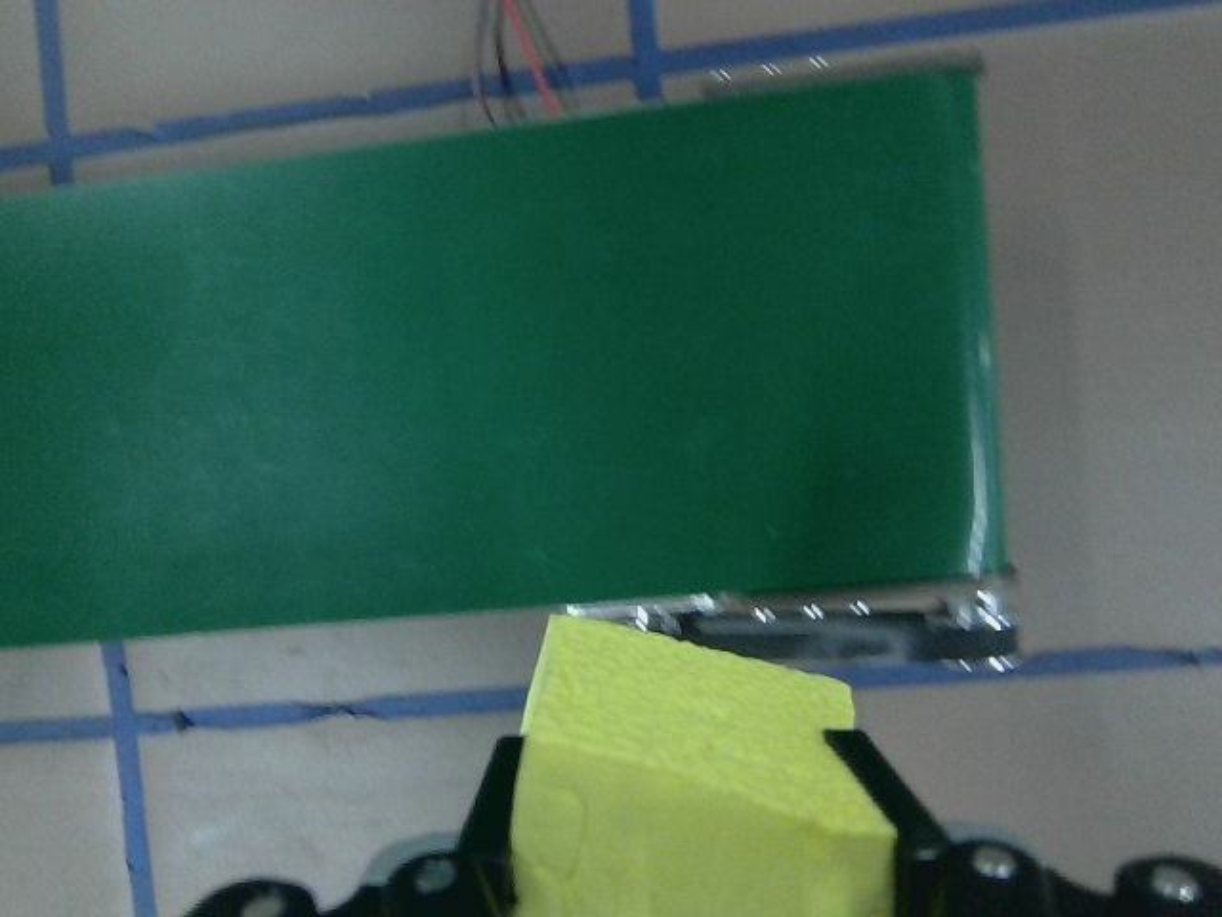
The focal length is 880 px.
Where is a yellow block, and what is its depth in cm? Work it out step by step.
Pixel: (684, 788)
Opposite edges: (520, 767), (844, 767)
Apparent size = 844 - 520 = 324 px
True size ≈ 5.1 cm
Depth = focal length * true size / apparent size = 880 * 5.1 / 324 = 13.9 cm
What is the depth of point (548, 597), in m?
0.28
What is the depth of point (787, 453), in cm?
27.5
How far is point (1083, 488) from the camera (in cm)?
33.9
